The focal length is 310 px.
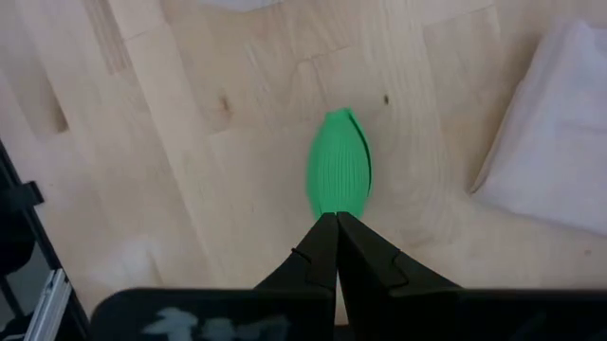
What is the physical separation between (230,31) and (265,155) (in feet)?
0.339

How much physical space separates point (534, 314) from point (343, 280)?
2.36 inches

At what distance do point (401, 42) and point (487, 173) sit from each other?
0.114 metres

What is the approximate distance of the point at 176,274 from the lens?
32.0 cm

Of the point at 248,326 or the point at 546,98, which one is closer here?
the point at 248,326

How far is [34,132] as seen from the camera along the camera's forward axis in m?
0.307

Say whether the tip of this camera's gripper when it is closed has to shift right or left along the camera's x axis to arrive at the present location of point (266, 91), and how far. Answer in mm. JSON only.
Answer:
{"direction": "left", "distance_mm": 42}

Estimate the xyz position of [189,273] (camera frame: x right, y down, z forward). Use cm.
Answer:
(-12.0, 10.6, 31.7)

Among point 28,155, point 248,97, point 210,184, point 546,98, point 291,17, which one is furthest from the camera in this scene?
point 28,155

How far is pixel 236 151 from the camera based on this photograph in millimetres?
270

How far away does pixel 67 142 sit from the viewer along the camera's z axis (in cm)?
30.3

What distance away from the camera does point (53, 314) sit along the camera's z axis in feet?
1.113

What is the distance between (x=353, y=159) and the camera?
0.218m

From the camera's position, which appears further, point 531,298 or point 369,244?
point 369,244

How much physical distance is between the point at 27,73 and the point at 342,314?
38.0 centimetres

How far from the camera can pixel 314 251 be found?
2.87 inches

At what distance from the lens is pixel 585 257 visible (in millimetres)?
235

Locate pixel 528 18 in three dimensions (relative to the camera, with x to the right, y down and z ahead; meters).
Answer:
(0.149, -0.102, 0.202)

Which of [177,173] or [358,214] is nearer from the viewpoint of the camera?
[358,214]

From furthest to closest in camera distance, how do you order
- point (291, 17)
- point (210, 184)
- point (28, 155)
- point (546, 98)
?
point (28, 155), point (210, 184), point (291, 17), point (546, 98)

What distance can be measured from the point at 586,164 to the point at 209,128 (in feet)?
0.926

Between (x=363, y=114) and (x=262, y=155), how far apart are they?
3.64 inches

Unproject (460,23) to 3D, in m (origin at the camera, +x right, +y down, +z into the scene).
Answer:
(0.108, -0.103, 0.211)

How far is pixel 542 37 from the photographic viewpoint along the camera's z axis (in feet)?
0.668

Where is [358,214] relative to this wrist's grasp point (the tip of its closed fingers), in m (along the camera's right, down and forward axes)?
(0.029, 0.014, 0.123)

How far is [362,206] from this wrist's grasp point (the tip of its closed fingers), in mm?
128

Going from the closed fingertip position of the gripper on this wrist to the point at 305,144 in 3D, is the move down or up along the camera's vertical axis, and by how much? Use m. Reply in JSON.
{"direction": "up", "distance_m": 0.041}
